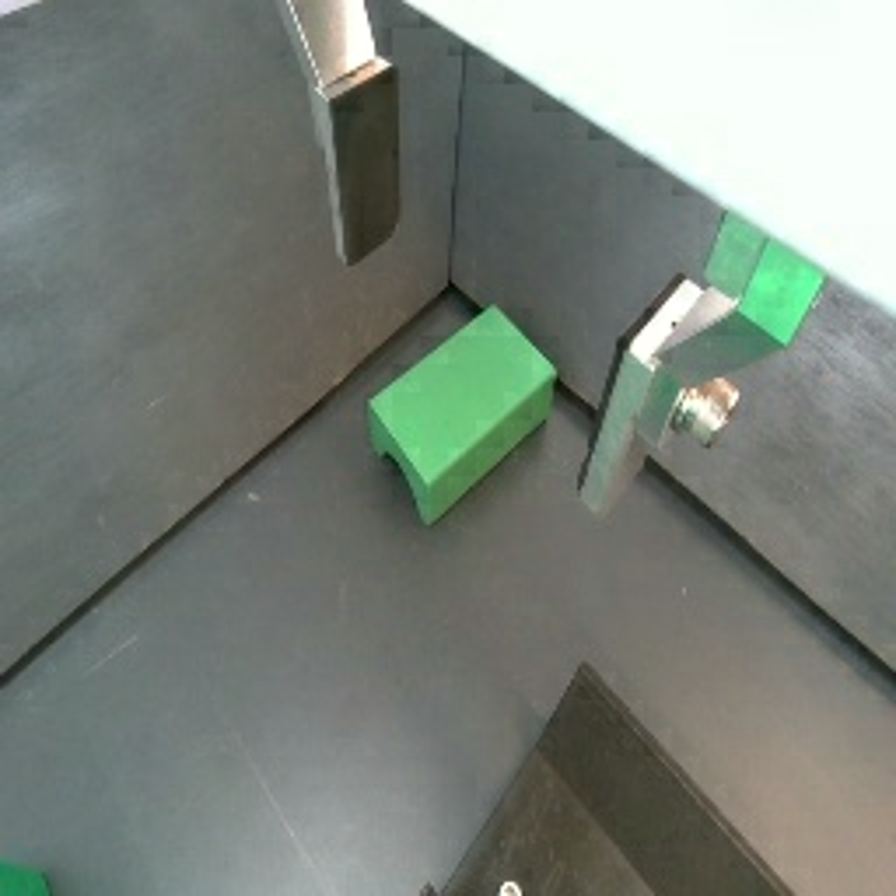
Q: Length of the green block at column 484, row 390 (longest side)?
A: Best guess, 4.0 in.
